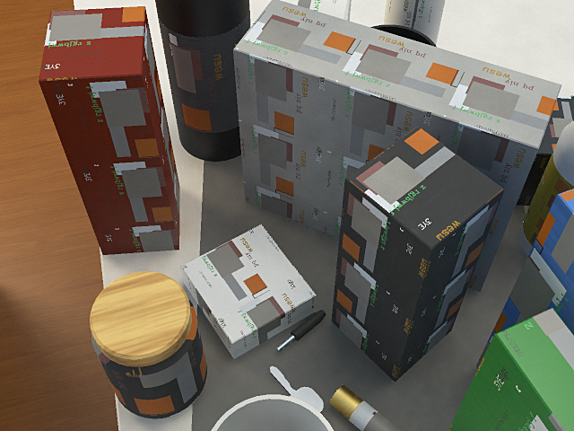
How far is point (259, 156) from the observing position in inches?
23.98

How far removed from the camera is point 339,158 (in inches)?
22.24

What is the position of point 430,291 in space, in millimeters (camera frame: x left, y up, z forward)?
(-92, -49, 472)

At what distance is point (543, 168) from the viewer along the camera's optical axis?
0.625 m

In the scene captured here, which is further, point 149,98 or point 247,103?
point 247,103

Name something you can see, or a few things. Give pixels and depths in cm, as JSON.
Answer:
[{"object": "battery", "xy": [360, 411], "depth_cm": 53.4}, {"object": "plug", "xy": [303, 329], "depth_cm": 58.5}]

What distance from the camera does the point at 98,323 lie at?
19.01 inches

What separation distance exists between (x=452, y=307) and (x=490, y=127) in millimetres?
141

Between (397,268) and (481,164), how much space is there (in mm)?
101

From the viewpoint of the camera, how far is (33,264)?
4.532 ft

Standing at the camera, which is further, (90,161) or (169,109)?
(169,109)

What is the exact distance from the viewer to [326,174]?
1.925 ft

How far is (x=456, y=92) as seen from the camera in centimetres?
49.9

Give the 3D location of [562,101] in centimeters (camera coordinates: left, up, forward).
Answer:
(-24.4, 10.1, 64.8)

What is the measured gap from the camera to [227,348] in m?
0.583

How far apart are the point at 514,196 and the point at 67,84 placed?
311 mm

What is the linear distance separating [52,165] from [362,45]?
3.728 feet

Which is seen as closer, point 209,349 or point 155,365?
point 155,365
